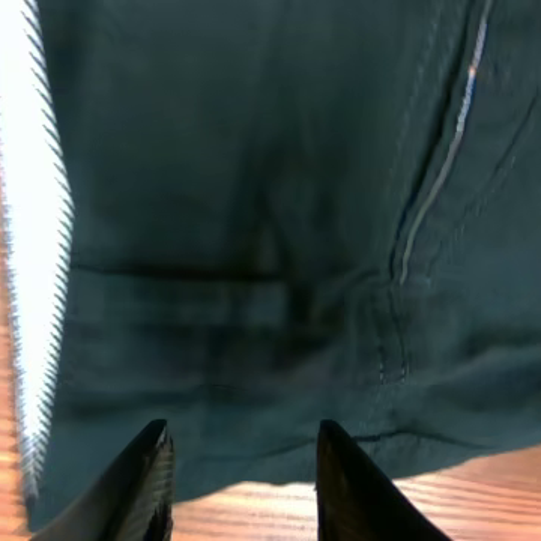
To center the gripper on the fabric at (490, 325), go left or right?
right
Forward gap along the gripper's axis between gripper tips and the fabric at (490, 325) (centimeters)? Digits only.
10.2
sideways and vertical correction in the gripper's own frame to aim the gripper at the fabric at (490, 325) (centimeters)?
right: 10.2, then down: 3.7
